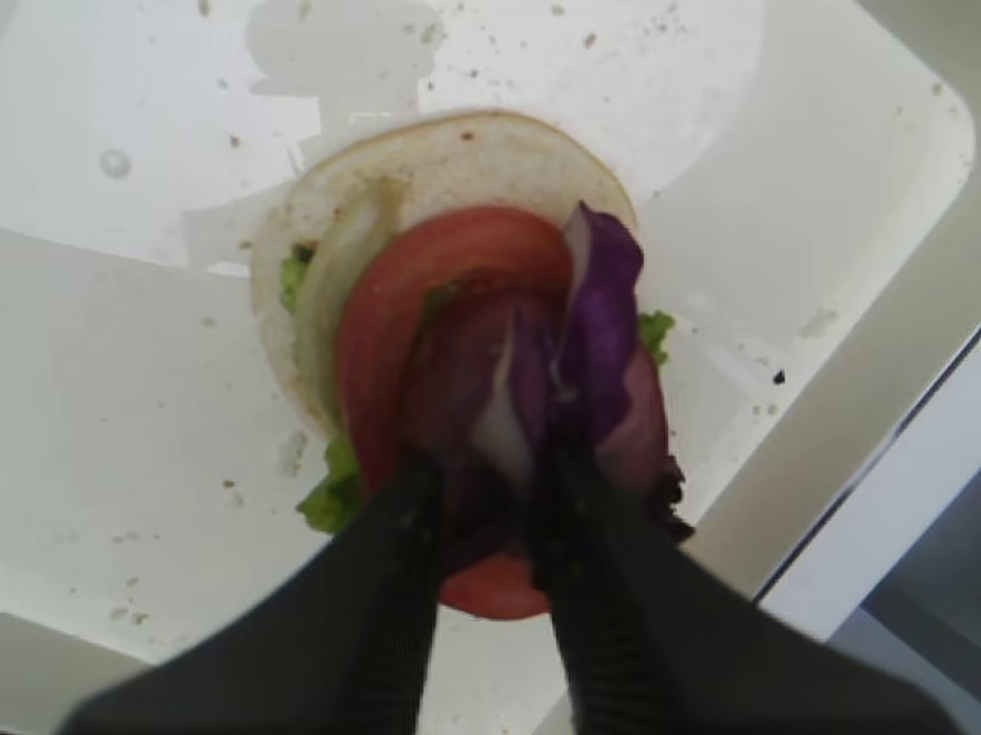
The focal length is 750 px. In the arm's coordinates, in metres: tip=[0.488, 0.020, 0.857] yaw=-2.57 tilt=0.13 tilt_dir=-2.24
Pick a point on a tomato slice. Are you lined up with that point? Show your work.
Tomato slice: at (416, 307)
Going straight down, the gripper lands at: (498, 505)
Gap right in the picture ≈ -0.011 m
Gap up in the picture ≈ 0.023 m
Picture right, in the arm's axes = (cos(yaw), sin(yaw)) = (cos(-2.57), sin(-2.57)) = (-0.841, -0.541)
Picture up, in the arm's axes = (-sin(yaw), cos(yaw)) = (0.541, -0.841)
Move = gap right * picture right + gap up * picture up = -0.011 * (-0.841, -0.541) + 0.023 * (0.541, -0.841) = (0.022, -0.013) m
New position = tip + move = (0.488, 0.020) + (0.022, -0.013) = (0.510, 0.007) m
Length of the move = sqrt(0.022^2 + (-0.013)^2) = 0.026 m
Lined up (within 0.02 m)? 0.026 >= 0.02, so no
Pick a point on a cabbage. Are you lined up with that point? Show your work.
Cabbage: at (590, 328)
Going straight down, the gripper lands at: (498, 505)
Gap right in the picture ≈ 0.017 m
Gap up in the picture ≈ 0.026 m
Picture right, in the arm's axes = (cos(yaw), sin(yaw)) = (cos(-2.57), sin(-2.57)) = (-0.841, -0.541)
Picture up, in the arm's axes = (-sin(yaw), cos(yaw)) = (0.541, -0.841)
Move = gap right * picture right + gap up * picture up = 0.017 * (-0.841, -0.541) + 0.026 * (0.541, -0.841) = (0.000, -0.031) m
New position = tip + move = (0.488, 0.020) + (0.000, -0.031) = (0.488, -0.011) m
Length of the move = sqrt(0.000^2 + (-0.031)^2) = 0.031 m
Lined up (within 0.02 m)? 0.031 >= 0.02, so no
